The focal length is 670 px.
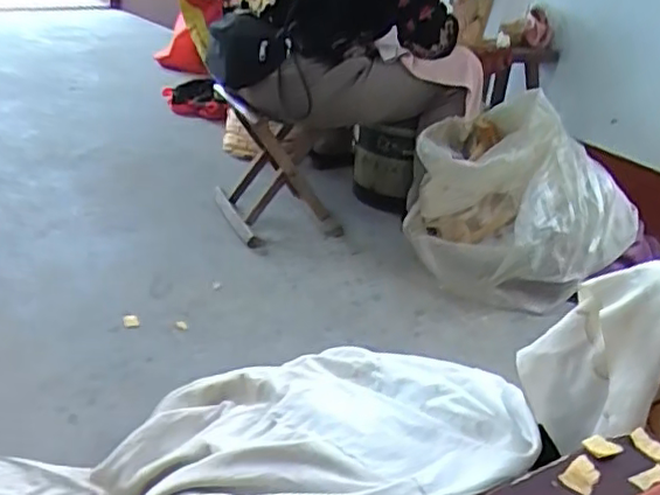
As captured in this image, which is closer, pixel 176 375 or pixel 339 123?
pixel 176 375

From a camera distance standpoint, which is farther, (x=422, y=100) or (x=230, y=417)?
(x=422, y=100)

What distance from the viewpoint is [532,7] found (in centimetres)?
231.0

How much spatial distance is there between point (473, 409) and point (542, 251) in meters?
0.743

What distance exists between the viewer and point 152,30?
263.5 centimetres

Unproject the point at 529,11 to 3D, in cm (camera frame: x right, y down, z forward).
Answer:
(70.3, -83.2, 236.6)

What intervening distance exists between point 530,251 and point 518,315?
144 mm

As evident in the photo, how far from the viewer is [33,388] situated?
107.3 cm

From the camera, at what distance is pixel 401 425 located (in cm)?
74.3

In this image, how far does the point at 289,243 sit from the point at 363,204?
0.352 metres

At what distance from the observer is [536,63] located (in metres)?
2.410

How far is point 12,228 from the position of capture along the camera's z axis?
144.0 centimetres

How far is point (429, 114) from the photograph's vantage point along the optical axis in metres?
1.793

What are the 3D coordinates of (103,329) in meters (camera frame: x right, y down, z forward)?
(-0.410, 0.149, 1.216)

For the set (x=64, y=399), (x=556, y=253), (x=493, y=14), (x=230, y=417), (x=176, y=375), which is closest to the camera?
(x=230, y=417)

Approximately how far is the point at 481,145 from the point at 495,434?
119.2cm

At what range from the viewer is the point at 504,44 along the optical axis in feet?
7.851

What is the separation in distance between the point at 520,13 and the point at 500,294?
1.393 m

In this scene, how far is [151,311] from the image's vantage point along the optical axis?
52.24 inches

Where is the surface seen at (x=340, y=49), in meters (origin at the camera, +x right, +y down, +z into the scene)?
(0.027, -0.516, 1.752)

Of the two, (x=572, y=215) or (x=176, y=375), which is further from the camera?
(x=572, y=215)

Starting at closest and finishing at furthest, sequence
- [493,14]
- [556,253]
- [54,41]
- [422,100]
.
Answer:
[556,253] < [422,100] < [54,41] < [493,14]

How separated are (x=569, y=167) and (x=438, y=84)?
0.383 meters
